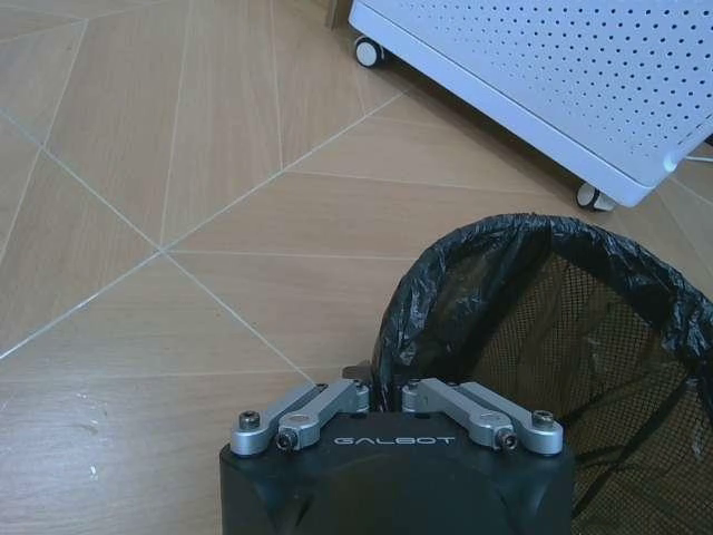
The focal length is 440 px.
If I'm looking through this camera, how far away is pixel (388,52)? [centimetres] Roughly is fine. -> about 78 cm
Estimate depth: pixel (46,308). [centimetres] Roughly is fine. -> about 42 cm
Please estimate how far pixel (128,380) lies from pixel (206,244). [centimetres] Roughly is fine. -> about 17 cm
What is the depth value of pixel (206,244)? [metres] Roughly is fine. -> about 0.50 m
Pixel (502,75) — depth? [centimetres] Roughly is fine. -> about 65 cm
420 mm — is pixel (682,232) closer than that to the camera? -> no
